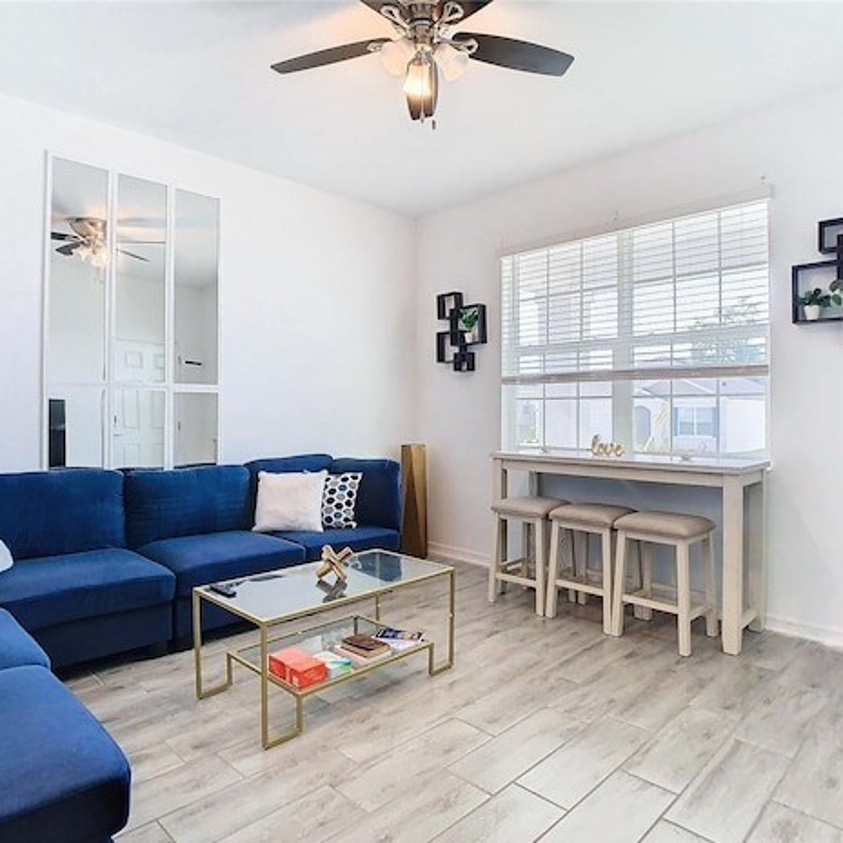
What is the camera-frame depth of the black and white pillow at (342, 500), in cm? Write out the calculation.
Opposite edges: (344, 472), (338, 529)
Actual size parallel to the image plane ≈ 36.1 cm
Size in the image = √((344 − 338)² + (529 − 472)²) = 57 px
Focal length ≈ 610 px
Depth = focal length × actual size ÷ size in the image = 610 × 36.1 ÷ 57 = 386.3 cm
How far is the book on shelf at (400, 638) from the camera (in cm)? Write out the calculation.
Opposite edges: (374, 635), (424, 641)
Actual size parallel to the image plane ≈ 20.6 cm
Size in the image = √((424 − 374)² + (641 − 635)²) = 50 px
Depth = focal length × actual size ÷ size in the image = 610 × 20.6 ÷ 50 = 251.3 cm
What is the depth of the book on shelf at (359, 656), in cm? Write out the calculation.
Opposite edges: (333, 652), (392, 655)
Actual size parallel to the image plane ≈ 22.2 cm
Size in the image = √((392 − 333)² + (655 − 652)²) = 59 px
Depth = focal length × actual size ÷ size in the image = 610 × 22.2 ÷ 59 = 229.5 cm
